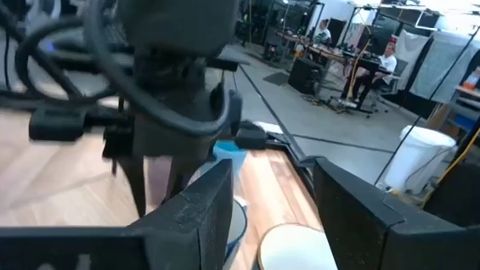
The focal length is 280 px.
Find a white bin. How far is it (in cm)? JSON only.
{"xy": [426, 145], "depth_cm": 238.1}
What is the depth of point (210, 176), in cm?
8.7
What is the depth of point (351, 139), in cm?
358.4
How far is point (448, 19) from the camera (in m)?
4.679
